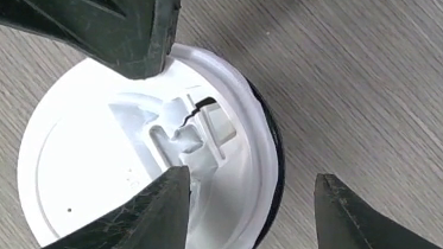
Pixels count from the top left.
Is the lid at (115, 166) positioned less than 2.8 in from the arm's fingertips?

yes

